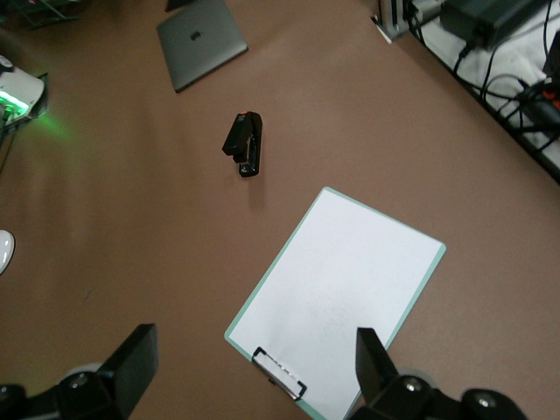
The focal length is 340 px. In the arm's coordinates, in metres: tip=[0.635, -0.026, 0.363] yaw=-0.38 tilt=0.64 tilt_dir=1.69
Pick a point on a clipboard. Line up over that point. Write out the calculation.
Clipboard: pixel (353, 269)
Going straight down, the gripper lands at: (361, 354)
Offset right in the image ≈ 0.001 m
Offset up in the image ≈ 0.123 m
Image right, in the arm's axes = (cos(yaw), sin(yaw)) = (cos(-0.38), sin(-0.38)) = (0.929, -0.371)
Image up, in the arm's axes = (-sin(yaw), cos(yaw)) = (0.371, 0.929)
Move = offset right × image right + offset up × image up = 0.001 × (0.929, -0.371) + 0.123 × (0.371, 0.929) = (0.047, 0.114) m
Goal = tip + move = (0.635, -0.026) + (0.047, 0.114) = (0.682, 0.088) m
Distance to move = √(0.047² + 0.114²) = 0.123 m
Already lined up (within 0.02 m)? 0.123 ≥ 0.02, so no
